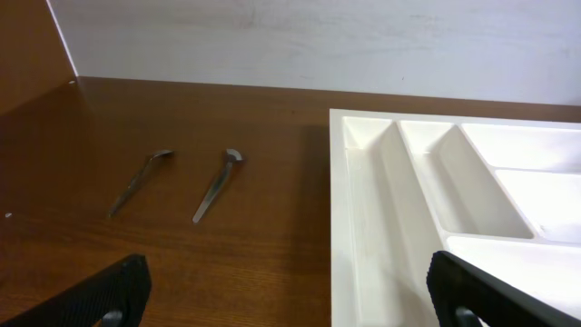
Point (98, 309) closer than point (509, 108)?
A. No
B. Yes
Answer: B.
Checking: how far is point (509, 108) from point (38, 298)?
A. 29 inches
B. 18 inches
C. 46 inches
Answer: A.
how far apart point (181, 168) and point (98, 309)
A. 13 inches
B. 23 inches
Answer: A.
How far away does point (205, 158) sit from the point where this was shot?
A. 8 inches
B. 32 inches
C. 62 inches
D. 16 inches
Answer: D.
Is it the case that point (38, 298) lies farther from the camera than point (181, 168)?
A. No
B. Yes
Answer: A.
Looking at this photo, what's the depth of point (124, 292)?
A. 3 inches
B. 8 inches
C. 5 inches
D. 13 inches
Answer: A.
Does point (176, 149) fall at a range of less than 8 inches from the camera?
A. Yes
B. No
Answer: B.
